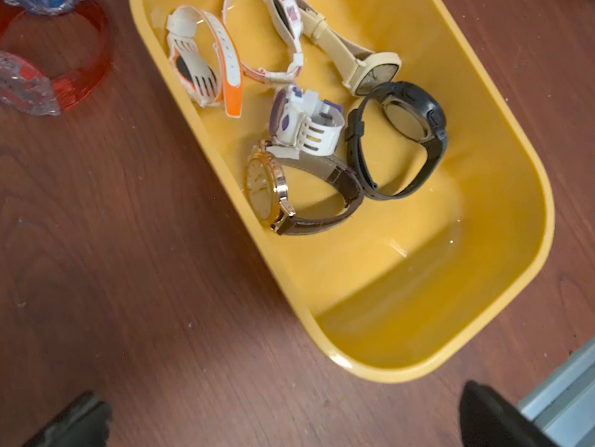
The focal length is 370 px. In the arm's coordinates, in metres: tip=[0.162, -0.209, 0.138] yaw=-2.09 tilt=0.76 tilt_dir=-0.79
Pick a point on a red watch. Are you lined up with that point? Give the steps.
Red watch: at (14, 80)
Spot straight below the gripper: (237, 335)
Error right in the image ~ -0.119 m
Error up in the image ~ 0.119 m
Image right, in the arm's axes = (cos(yaw), sin(yaw)) = (cos(-2.09), sin(-2.09)) = (-0.496, -0.868)
Image up, in the arm's axes = (-sin(yaw), cos(yaw)) = (0.868, -0.496)
Move = error right * image right + error up * image up = -0.119 * (-0.496, -0.868) + 0.119 * (0.868, -0.496) = (0.162, 0.044) m
New position = tip + move = (0.162, -0.209) + (0.162, 0.044) = (0.324, -0.165) m
Distance to move = sqrt(0.162**2 + 0.044**2) = 0.168 m
Lined up (within 0.02 m)? 0.168 >= 0.02, so no
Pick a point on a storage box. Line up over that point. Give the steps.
Storage box: at (394, 286)
Spot straight below the gripper: (237, 335)
Error right in the image ~ 0.098 m
Error up in the image ~ 0.025 m
Image right, in the arm's axes = (cos(yaw), sin(yaw)) = (cos(-2.09), sin(-2.09)) = (-0.496, -0.868)
Image up, in the arm's axes = (-sin(yaw), cos(yaw)) = (0.868, -0.496)
Move = error right * image right + error up * image up = 0.098 * (-0.496, -0.868) + 0.025 * (0.868, -0.496) = (-0.027, -0.097) m
New position = tip + move = (0.162, -0.209) + (-0.027, -0.097) = (0.135, -0.306) m
Distance to move = sqrt((-0.027)**2 + (-0.097)**2) = 0.101 m
Lined up before the move (within 0.02 m)? 0.101 >= 0.02, so no
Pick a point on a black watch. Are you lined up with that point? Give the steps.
Black watch: at (413, 110)
Spot straight below the gripper: (237, 335)
Error right in the image ~ 0.101 m
Error up in the image ~ 0.123 m
Image right, in the arm's axes = (cos(yaw), sin(yaw)) = (cos(-2.09), sin(-2.09)) = (-0.496, -0.868)
Image up, in the arm's axes = (-sin(yaw), cos(yaw)) = (0.868, -0.496)
Move = error right * image right + error up * image up = 0.101 * (-0.496, -0.868) + 0.123 * (0.868, -0.496) = (0.057, -0.149) m
New position = tip + move = (0.162, -0.209) + (0.057, -0.149) = (0.219, -0.358) m
Distance to move = sqrt(0.057**2 + (-0.149)**2) = 0.160 m
Lined up (within 0.02 m)? 0.160 >= 0.02, so no
